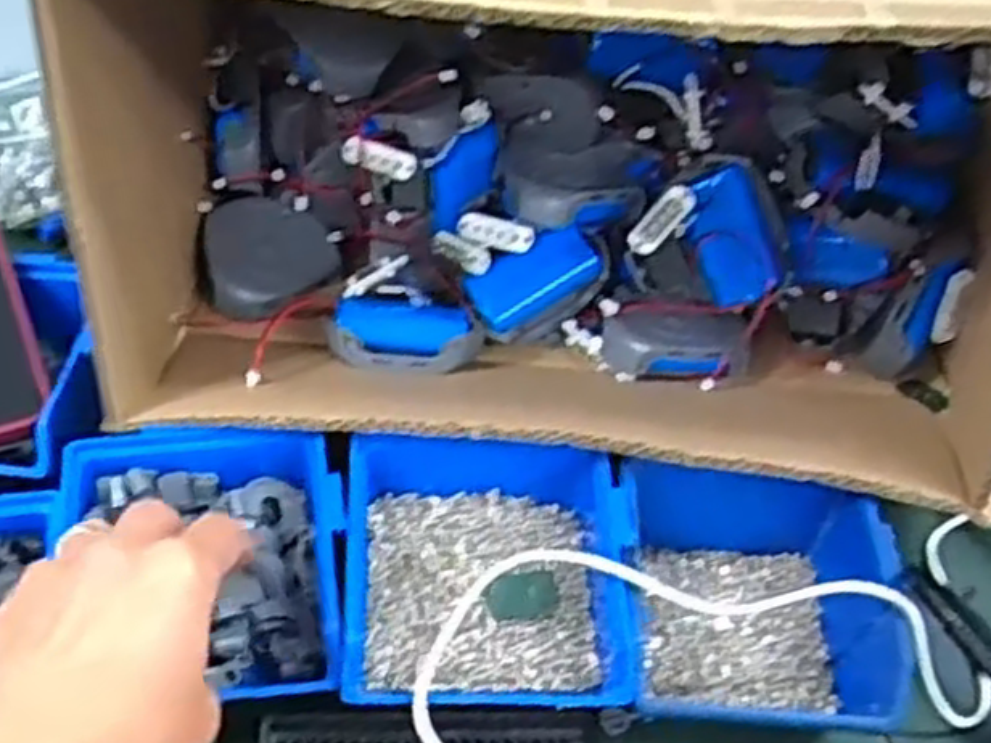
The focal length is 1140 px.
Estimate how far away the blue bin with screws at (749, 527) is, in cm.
49.9
